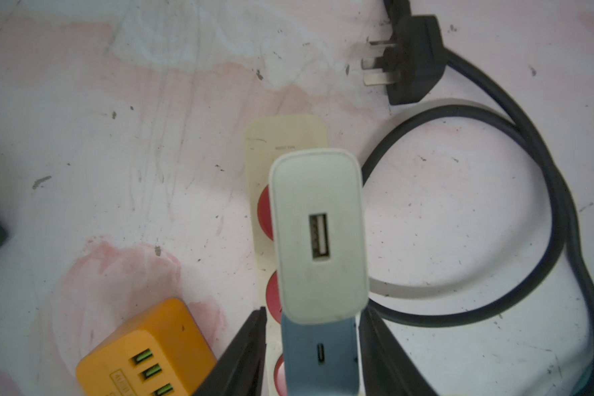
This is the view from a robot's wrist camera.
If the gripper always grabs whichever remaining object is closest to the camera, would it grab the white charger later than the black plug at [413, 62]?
no

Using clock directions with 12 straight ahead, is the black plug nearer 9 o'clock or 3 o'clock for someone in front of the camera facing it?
9 o'clock

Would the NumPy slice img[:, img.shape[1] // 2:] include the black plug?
yes

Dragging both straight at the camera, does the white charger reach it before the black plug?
yes

